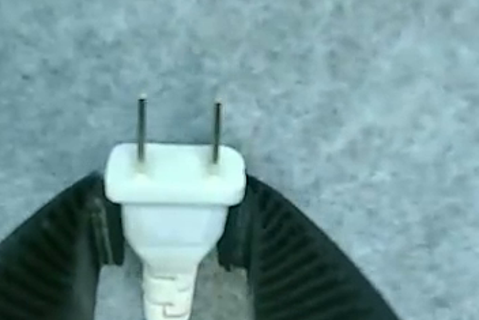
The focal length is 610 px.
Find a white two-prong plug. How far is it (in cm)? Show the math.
Position in the image: (176, 191)
Edge pixels: (105, 179), (222, 231)
Size in pixels = √((222 − 105)² + (231 − 179)²) = 128 px
True size ≈ 2.4 cm
Distance from the camera = focal length × true size / size in pixels = 610 × 2.4 / 128 = 11.4 cm
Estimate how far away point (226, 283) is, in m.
0.14
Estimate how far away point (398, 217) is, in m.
0.14
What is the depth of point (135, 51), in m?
0.12
